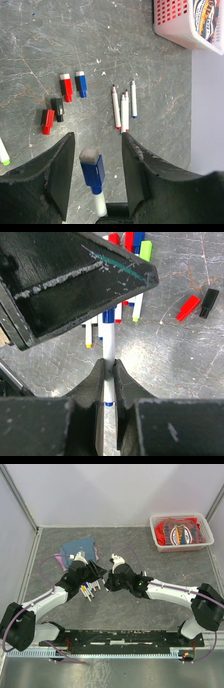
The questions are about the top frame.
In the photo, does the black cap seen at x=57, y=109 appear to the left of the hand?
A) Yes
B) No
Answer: A)
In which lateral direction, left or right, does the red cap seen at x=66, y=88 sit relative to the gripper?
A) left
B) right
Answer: A)
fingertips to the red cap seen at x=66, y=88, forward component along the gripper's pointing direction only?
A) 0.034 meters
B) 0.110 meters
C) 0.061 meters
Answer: B)
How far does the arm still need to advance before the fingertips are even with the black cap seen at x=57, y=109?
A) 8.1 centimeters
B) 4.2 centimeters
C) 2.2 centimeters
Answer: A)
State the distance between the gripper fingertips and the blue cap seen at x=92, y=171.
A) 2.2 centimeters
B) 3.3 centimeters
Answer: B)
